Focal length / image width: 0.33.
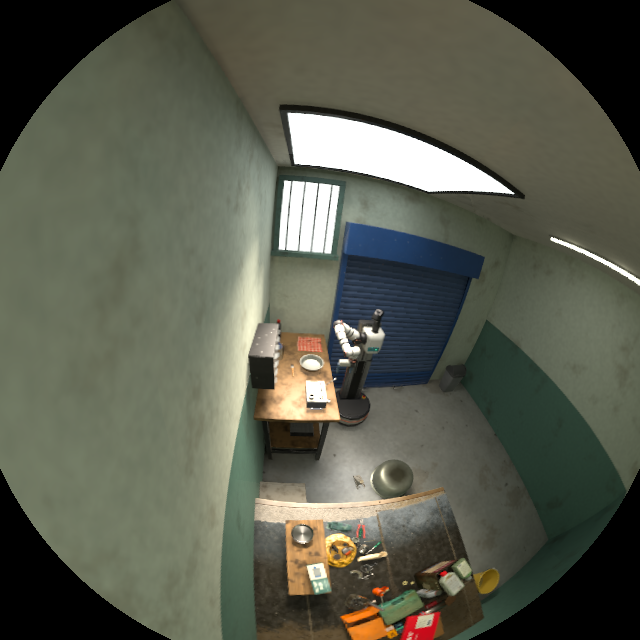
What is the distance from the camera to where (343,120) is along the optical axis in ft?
1.958

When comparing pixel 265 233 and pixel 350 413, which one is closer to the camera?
pixel 265 233

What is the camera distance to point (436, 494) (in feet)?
4.098

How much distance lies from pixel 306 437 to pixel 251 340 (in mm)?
1262

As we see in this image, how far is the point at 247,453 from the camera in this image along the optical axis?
44.33 inches

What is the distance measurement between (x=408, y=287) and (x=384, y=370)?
4.099 ft

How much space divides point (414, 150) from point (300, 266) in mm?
1578

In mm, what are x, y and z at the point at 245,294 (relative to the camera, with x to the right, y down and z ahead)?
(-410, -140, 1116)

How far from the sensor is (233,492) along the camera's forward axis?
2.352 ft

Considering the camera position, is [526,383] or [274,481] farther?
[526,383]

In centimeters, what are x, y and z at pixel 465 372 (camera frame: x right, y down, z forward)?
(235.1, 84.8, 280.8)

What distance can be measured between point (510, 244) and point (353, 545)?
13.076 feet

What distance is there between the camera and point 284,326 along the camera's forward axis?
2.485 metres

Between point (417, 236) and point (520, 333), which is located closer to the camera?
point (417, 236)

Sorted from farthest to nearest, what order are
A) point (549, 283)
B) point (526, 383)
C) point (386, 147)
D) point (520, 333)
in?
point (520, 333)
point (526, 383)
point (549, 283)
point (386, 147)

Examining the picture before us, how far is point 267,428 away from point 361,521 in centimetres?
110.2

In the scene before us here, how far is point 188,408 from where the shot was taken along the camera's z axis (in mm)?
451

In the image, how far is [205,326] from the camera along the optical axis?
1.928 feet

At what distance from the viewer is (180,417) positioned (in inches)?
15.83

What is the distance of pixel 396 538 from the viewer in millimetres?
934

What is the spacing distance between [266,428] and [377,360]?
176.9 cm

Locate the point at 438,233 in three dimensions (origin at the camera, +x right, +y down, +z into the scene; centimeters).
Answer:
(137.0, -100.0, 205.5)

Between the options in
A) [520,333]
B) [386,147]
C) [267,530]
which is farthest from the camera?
[520,333]
